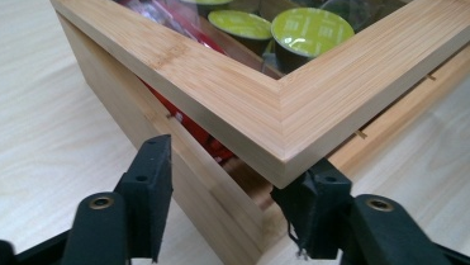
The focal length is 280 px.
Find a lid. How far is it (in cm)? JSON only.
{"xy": [311, 29], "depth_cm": 17.7}
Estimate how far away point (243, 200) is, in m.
0.12
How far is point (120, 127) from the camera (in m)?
0.23
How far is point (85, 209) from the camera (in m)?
0.07
